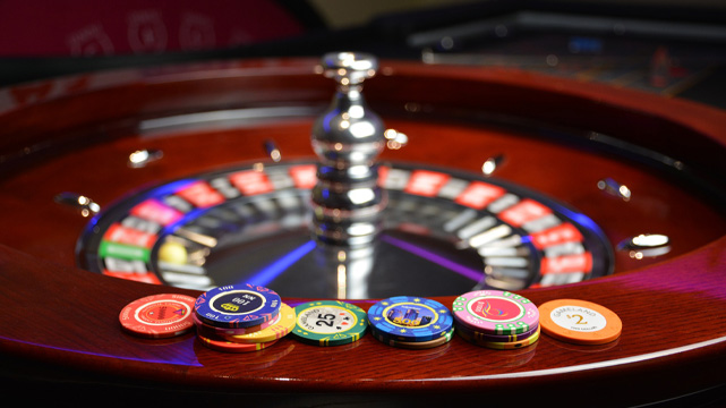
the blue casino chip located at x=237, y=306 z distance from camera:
0.588 m
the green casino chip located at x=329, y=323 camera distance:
0.589 m
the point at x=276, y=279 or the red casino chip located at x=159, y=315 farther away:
The point at x=276, y=279
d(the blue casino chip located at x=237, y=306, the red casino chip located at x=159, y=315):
0.039 m
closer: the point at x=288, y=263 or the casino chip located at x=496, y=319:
The casino chip located at x=496, y=319
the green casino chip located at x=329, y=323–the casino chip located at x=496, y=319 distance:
0.081 m
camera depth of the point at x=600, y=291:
0.635 m
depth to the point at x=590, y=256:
0.851 m
